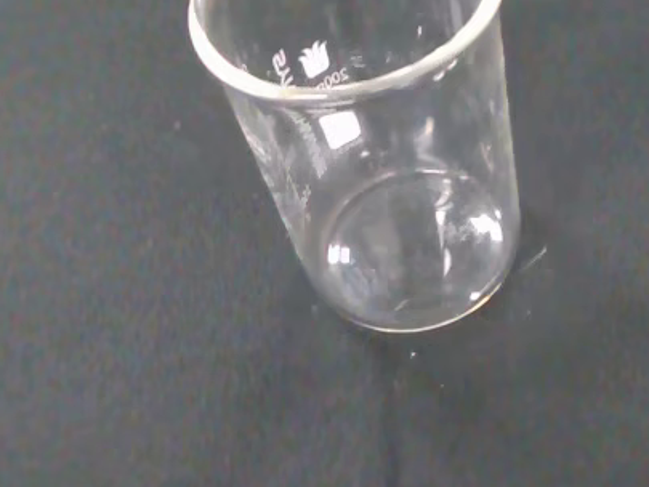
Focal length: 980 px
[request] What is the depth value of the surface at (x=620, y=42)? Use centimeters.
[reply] 31.9
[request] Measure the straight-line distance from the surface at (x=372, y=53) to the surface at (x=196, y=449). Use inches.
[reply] 4.5
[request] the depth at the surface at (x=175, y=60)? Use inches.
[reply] 14.1
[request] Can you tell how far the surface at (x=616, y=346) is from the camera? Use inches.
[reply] 10.0
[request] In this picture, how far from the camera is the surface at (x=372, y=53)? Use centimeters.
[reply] 24.8
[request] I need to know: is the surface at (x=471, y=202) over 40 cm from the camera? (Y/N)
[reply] N
